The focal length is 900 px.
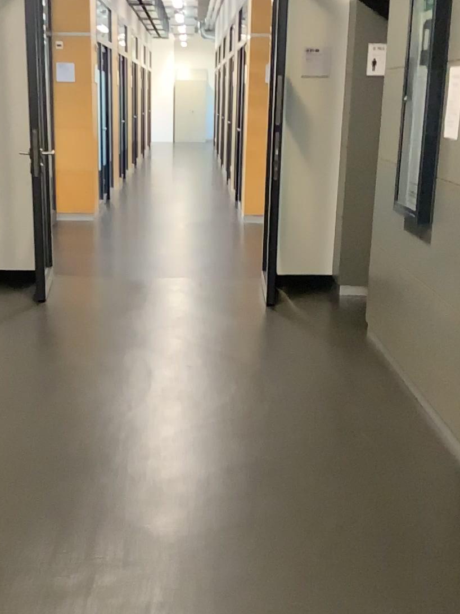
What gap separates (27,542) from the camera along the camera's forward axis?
9.59ft

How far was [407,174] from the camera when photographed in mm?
4572

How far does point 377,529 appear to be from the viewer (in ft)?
10.2

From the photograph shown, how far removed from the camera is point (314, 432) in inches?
158

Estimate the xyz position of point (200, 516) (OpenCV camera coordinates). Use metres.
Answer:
(-0.10, 0.75, 3.16)

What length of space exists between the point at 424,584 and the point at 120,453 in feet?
4.67

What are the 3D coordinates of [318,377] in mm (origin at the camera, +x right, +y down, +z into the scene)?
(467, 375, 4778)

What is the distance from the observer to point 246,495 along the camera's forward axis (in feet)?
11.0

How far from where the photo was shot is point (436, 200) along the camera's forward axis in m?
4.15

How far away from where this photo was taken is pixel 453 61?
13.0 feet

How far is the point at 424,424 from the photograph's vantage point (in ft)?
13.5

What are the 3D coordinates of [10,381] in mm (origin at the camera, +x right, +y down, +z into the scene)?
(-1129, 385, 4550)

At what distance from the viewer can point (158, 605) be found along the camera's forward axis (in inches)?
102
